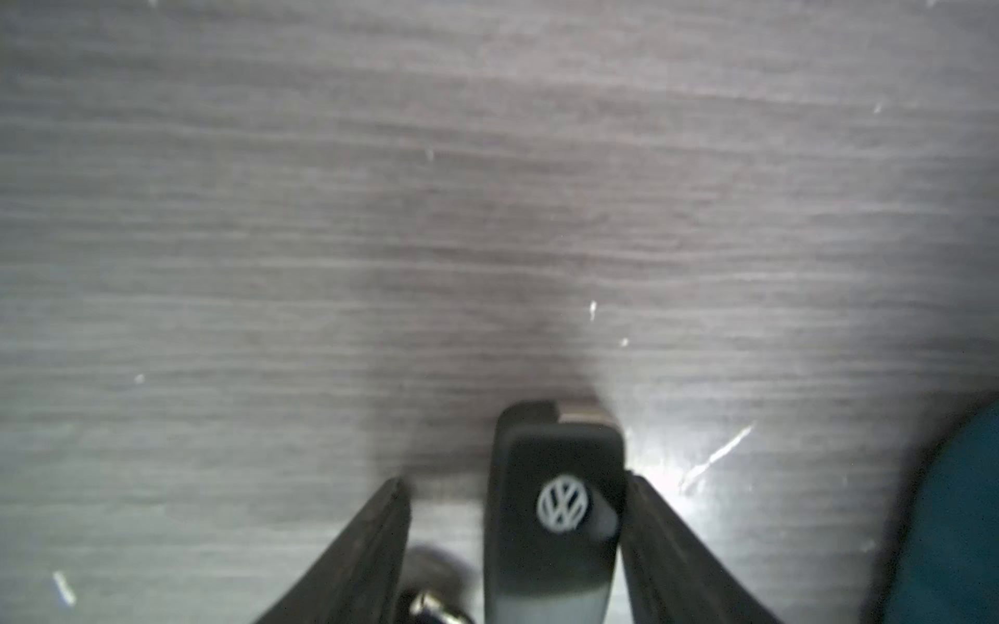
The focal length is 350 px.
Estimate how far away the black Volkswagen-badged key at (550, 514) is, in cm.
8.2
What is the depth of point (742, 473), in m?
0.101
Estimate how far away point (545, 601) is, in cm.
8.3
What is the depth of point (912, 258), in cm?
9.5
